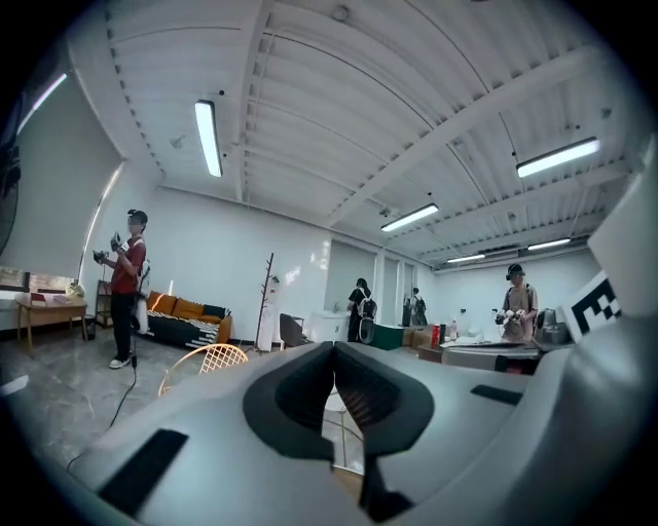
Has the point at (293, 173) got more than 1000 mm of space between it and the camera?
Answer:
yes
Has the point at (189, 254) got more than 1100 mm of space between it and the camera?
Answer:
yes
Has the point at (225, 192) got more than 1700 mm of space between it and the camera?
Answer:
yes
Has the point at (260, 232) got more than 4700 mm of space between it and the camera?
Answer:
no
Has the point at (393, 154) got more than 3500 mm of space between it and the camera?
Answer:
no
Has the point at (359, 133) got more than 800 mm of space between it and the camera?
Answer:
yes
